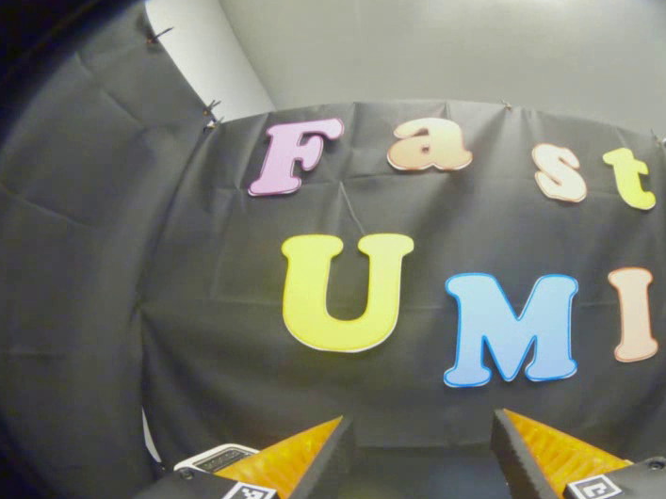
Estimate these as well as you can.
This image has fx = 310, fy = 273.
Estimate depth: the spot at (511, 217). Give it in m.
0.707 meters
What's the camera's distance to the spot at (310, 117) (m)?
1.066 meters
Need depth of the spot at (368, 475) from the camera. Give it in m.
0.421 meters
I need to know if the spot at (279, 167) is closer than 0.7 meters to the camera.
No
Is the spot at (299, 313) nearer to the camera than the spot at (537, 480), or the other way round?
The spot at (537, 480)
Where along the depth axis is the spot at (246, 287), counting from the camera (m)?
0.827 meters
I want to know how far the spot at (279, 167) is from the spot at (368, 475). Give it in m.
1.009 meters
